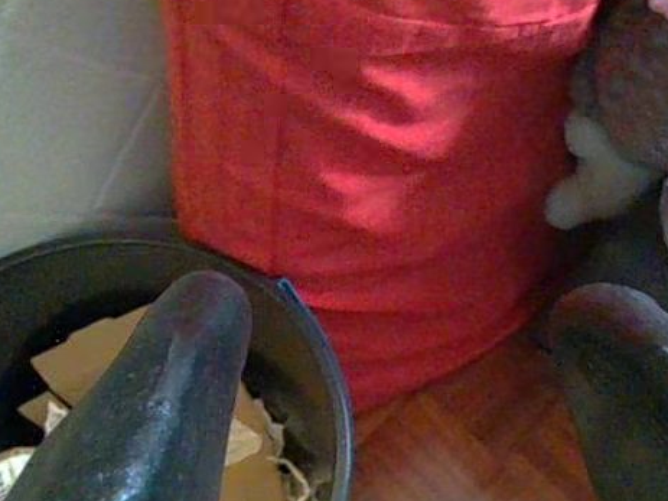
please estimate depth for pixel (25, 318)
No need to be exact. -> 17 inches.
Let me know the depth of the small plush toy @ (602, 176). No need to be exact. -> 20 inches.
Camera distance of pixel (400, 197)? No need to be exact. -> 15 inches.
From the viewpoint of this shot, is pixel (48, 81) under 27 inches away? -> Yep.
